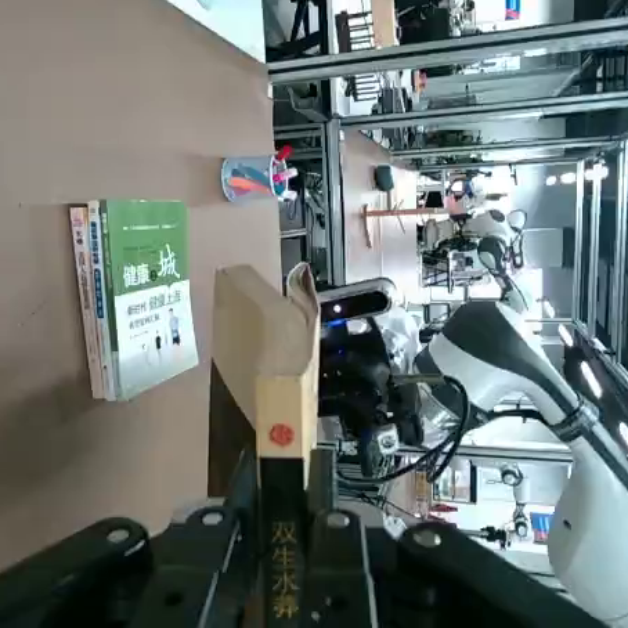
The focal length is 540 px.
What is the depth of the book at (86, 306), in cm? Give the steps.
Physical size ~ 22.9 cm
Edges: (78, 206), (95, 397)
Size in the image = sqrt((95 - 78)**2 + (397 - 206)**2) = 192 px
Distance = focal length * physical size / size in the image = 540 * 22.9 / 192 = 64.4 cm
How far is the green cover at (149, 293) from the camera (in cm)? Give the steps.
Physical size ~ 23.5 cm
Edges: (143, 201), (156, 383)
Size in the image = sqrt((156 - 143)**2 + (383 - 201)**2) = 182 px
Distance = focal length * physical size / size in the image = 540 * 23.5 / 182 = 69.7 cm
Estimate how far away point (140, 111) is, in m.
0.74
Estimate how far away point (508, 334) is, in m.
0.54
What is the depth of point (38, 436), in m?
0.57
